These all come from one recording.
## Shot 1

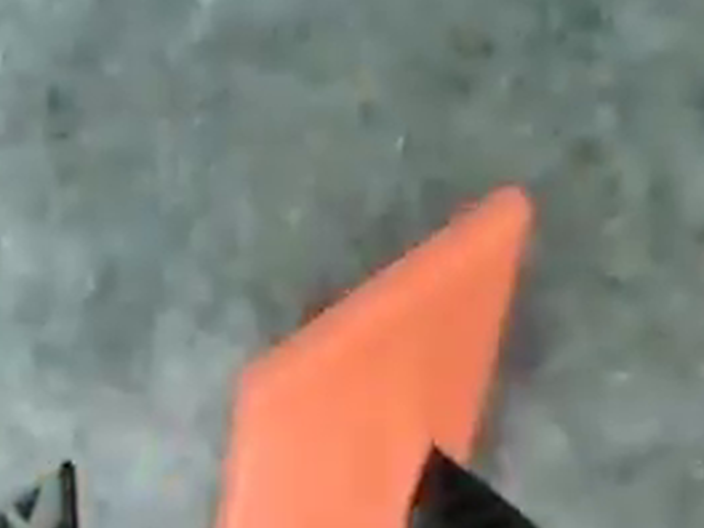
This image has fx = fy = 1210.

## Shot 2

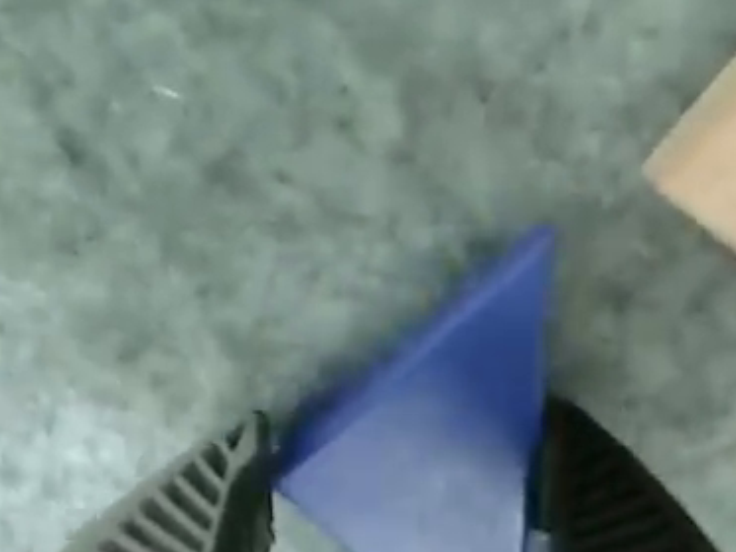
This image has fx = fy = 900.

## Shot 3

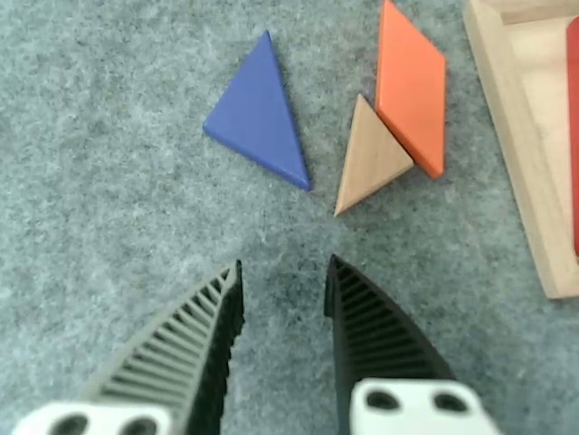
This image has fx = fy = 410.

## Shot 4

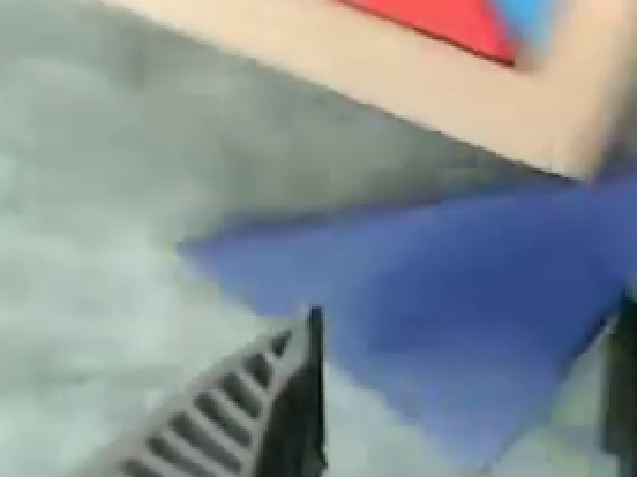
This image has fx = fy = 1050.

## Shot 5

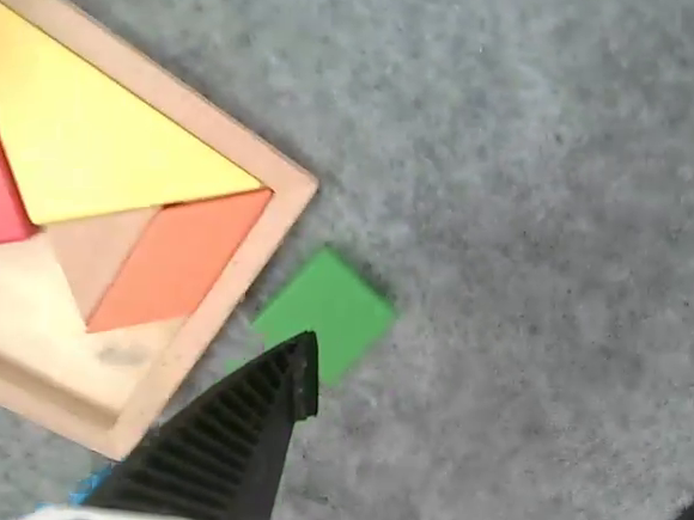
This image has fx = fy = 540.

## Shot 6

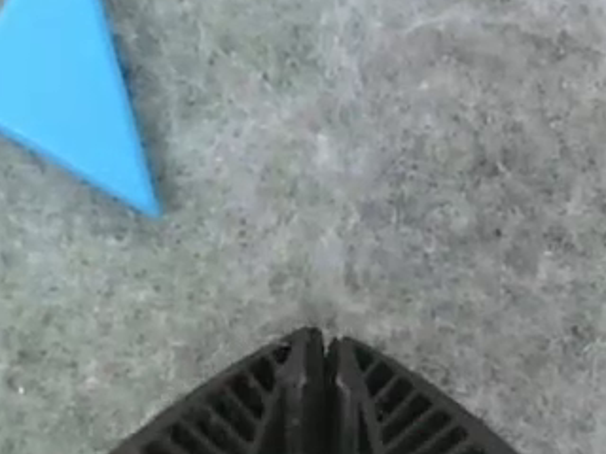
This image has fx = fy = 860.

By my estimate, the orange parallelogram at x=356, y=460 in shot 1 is 12.8 centimeters from the camera.
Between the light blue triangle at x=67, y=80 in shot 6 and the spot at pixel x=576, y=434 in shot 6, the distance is 11.1 centimeters.
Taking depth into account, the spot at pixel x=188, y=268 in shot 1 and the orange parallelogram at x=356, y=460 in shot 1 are 2.7 centimeters apart.
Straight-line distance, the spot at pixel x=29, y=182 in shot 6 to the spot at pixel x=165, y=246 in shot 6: 2.3 centimeters.
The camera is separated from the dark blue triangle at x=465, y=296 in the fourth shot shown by 11.9 centimeters.
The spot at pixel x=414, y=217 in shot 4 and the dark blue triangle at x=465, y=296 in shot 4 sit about 1.1 centimeters from each other.
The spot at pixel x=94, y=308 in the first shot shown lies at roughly 12.3 centimeters from the camera.
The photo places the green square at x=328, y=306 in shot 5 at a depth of 18.8 centimeters.
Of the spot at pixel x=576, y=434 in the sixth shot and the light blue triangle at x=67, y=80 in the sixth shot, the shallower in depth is the light blue triangle at x=67, y=80 in the sixth shot.
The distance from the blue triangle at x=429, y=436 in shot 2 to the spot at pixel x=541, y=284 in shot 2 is 2.2 centimeters.
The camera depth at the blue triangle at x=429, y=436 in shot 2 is 10.4 centimeters.
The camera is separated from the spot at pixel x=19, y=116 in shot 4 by 13.3 centimeters.
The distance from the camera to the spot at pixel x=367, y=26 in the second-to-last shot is 17.1 centimeters.
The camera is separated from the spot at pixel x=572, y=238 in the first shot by 13.0 centimeters.
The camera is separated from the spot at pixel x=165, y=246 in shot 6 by 14.3 centimeters.
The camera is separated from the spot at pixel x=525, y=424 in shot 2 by 10.4 centimeters.
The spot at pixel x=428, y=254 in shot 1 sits 12.5 centimeters from the camera.
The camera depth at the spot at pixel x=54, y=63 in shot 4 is 13.0 centimeters.
